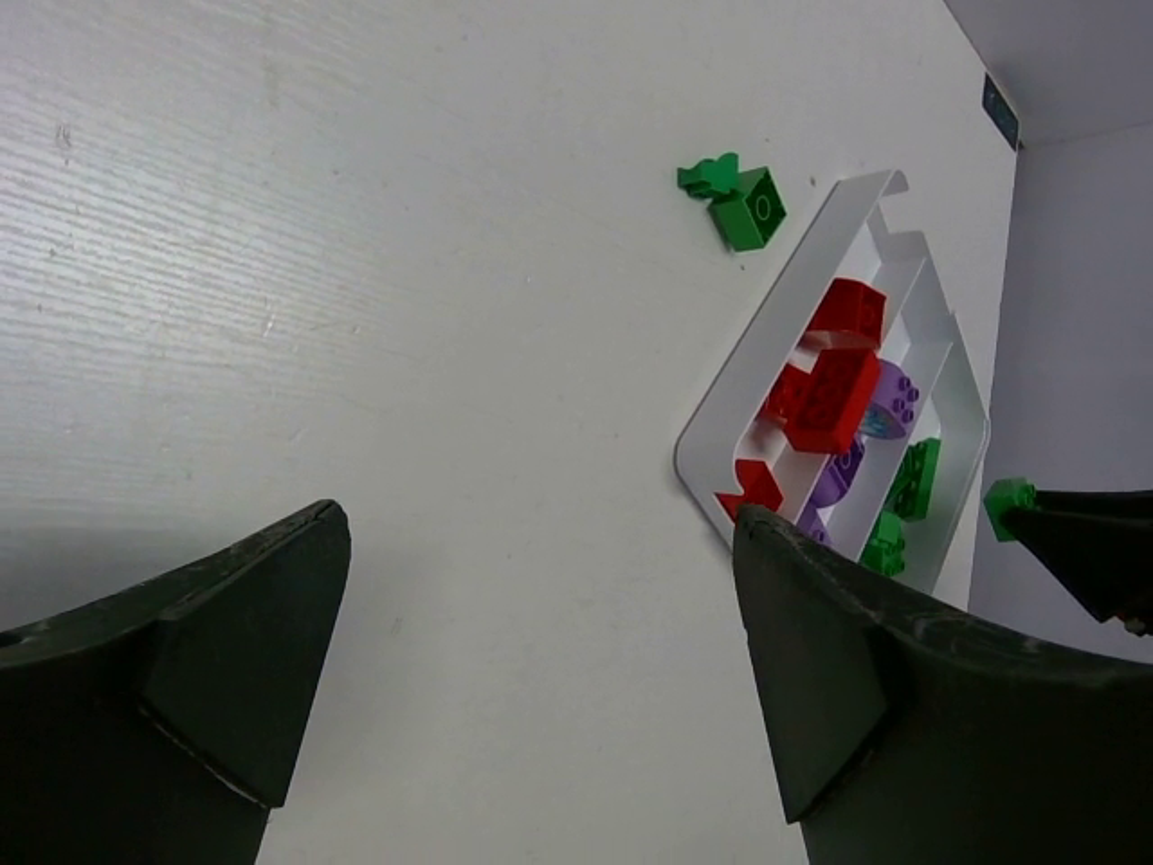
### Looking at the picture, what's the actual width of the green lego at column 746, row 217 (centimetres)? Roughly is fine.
4 cm

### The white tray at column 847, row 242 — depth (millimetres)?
422 mm

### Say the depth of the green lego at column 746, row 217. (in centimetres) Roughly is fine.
37 cm

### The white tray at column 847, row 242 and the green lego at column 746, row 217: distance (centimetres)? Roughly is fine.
9 cm

